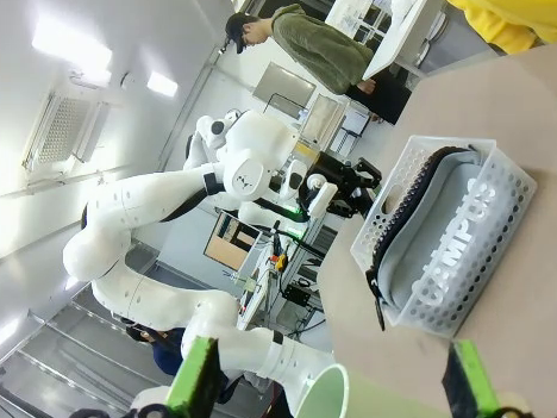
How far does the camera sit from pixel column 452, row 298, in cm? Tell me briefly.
The camera is separated from pixel column 452, row 298 by 41.4 centimeters.

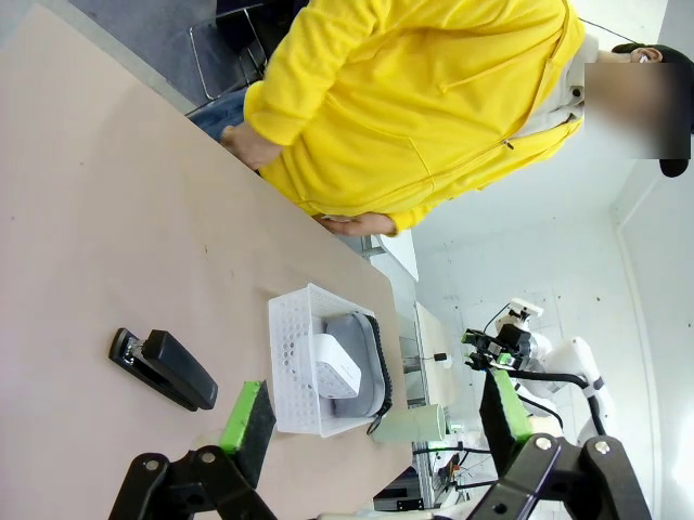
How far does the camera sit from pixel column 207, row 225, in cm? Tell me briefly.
The camera is separated from pixel column 207, row 225 by 47.5 centimeters.

